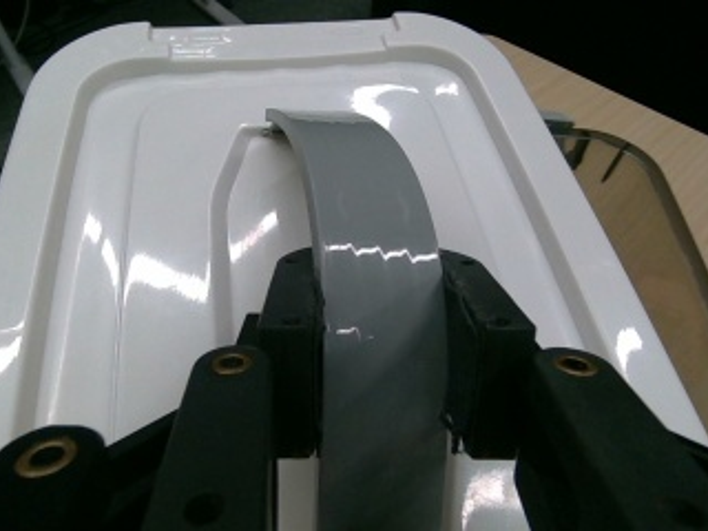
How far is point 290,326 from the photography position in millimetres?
75

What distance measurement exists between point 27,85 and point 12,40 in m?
0.297

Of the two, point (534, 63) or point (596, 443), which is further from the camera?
point (534, 63)

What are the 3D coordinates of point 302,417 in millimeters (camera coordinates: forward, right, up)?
(77, -9, -24)

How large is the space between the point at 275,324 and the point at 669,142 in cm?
54.4

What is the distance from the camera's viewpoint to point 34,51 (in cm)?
171.2

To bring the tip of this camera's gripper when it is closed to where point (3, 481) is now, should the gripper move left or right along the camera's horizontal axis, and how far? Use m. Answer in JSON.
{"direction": "left", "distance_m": 0.044}

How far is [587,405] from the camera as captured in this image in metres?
0.063

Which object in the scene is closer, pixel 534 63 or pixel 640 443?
pixel 640 443

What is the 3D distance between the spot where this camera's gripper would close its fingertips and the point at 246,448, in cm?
6.3

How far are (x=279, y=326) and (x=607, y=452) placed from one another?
4.6cm

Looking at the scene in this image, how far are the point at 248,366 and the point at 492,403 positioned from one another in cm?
3.9

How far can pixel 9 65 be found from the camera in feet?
5.142

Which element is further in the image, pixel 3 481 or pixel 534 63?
pixel 534 63

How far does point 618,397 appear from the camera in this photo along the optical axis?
6.5 cm

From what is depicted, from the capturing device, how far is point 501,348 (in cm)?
7.5

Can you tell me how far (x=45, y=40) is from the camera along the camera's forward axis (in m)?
1.757

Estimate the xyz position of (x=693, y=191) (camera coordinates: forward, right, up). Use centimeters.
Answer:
(44.7, 30.9, 6.8)

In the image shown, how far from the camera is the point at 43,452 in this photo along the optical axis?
0.057 meters

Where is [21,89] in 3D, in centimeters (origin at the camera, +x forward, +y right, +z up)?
(155.8, -111.9, 59.1)

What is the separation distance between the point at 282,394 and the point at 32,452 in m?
0.034

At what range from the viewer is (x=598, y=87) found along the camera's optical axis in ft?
1.794

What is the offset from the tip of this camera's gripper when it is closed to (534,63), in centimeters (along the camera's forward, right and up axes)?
(46.2, 20.8, 24.8)

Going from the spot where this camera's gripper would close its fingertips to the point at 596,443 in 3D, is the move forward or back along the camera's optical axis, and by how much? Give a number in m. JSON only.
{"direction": "back", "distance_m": 0.057}
